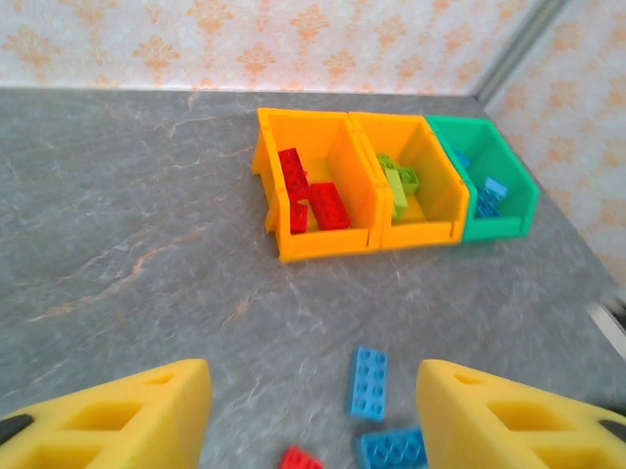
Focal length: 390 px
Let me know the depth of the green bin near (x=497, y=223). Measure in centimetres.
50.9 centimetres
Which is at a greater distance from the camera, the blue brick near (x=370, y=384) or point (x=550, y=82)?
point (x=550, y=82)
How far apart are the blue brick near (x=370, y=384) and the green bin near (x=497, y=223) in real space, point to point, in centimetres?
28.7 centimetres
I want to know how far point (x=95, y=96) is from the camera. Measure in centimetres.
50.2 centimetres
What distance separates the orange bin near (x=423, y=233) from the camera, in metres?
0.467 metres
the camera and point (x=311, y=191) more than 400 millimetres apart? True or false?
true
